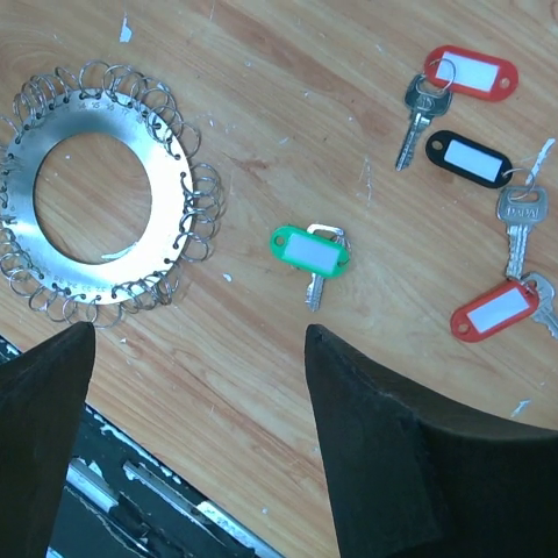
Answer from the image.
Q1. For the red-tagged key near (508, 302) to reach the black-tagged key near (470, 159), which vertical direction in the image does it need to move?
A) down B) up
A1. B) up

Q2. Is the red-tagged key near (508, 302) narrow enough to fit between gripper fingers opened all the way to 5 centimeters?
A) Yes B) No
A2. A) Yes

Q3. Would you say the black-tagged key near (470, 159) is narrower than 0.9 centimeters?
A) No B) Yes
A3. A) No

